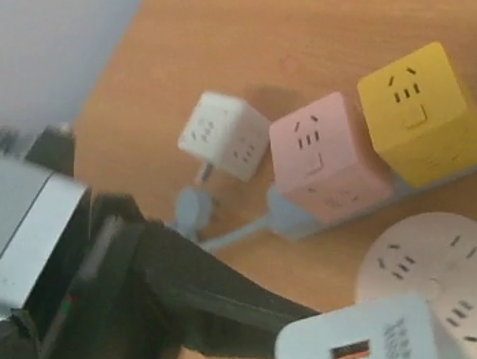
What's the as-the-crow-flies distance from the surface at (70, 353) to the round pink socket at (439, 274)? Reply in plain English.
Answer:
That's roughly 9.2 inches.
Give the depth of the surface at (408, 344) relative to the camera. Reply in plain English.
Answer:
5.8 inches from the camera.
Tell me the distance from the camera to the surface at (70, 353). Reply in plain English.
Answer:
Somewhere near 6.5 inches.
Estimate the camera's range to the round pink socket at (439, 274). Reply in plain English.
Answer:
Roughly 12.7 inches.
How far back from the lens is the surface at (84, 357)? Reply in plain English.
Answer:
6.4 inches from the camera.
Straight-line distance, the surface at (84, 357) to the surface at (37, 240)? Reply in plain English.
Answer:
approx 2.1 inches
